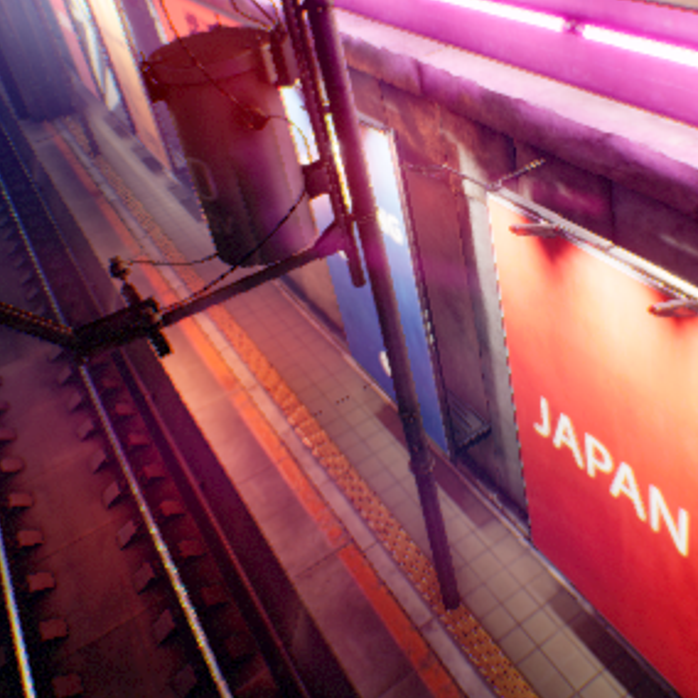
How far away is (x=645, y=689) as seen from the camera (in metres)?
8.65

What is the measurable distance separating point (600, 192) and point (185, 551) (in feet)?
31.0

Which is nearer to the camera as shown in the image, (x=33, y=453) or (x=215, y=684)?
(x=215, y=684)

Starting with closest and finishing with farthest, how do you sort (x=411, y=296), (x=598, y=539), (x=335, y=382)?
(x=598, y=539)
(x=411, y=296)
(x=335, y=382)

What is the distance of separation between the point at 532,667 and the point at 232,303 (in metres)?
9.37

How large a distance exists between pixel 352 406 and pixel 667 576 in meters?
7.17

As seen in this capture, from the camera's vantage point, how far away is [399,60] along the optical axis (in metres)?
7.35

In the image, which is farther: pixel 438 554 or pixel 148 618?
pixel 148 618

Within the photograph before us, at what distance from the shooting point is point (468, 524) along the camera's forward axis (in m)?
10.8

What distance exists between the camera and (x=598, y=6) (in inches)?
209

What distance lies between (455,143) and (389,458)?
19.0ft

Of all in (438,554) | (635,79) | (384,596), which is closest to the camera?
(635,79)

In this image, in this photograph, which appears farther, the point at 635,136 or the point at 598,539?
the point at 598,539

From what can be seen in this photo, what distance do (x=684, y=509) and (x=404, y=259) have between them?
12.6 feet

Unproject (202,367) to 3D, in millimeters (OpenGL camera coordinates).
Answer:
(-2485, -193, -14804)

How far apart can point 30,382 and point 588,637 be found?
12.9m

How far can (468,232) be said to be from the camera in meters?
8.19

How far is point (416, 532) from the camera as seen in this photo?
10.9 meters

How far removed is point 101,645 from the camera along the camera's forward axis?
12.4m

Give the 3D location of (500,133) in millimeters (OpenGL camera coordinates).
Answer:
(1353, 1926, -6675)

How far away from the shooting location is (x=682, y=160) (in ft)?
15.2

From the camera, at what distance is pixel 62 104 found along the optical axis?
2712cm

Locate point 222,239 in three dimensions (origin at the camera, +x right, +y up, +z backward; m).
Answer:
(-0.92, 0.86, -6.07)
